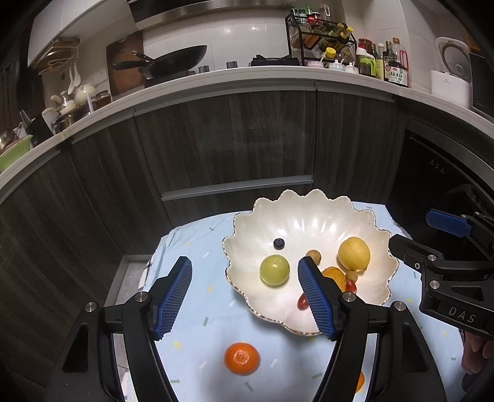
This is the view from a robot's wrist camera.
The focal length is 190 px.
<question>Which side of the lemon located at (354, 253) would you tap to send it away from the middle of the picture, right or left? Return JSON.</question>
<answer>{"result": "left"}</answer>
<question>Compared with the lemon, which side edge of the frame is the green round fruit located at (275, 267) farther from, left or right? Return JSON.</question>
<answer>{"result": "right"}</answer>
